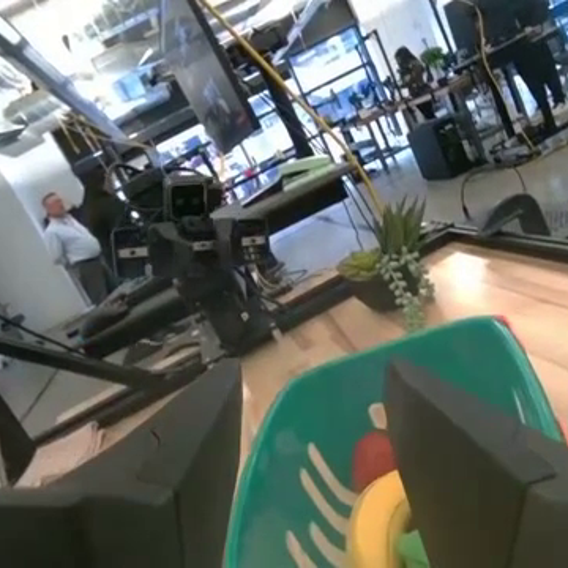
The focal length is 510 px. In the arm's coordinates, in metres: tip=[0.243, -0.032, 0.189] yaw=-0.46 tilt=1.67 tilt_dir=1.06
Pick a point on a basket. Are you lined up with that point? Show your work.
Basket: pixel (295, 497)
Going straight down, the gripper lands: below the image
Offset right in the image ≈ -0.069 m
Offset up in the image ≈ 0.175 m
Image right, in the arm's axes = (cos(yaw), sin(yaw)) = (cos(-0.46), sin(-0.46)) = (0.896, -0.444)
Image up, in the arm's axes = (-sin(yaw), cos(yaw)) = (0.444, 0.896)
Move = offset right * image right + offset up * image up = -0.069 * (0.896, -0.444) + 0.175 * (0.444, 0.896) = (0.016, 0.187) m
New position = tip + move = (0.243, -0.032) + (0.016, 0.187) = (0.259, 0.155) m
Length of the move = sqrt(0.016^2 + 0.187^2) = 0.188 m
Lined up (within 0.02 m)? 0.188 >= 0.02, so no
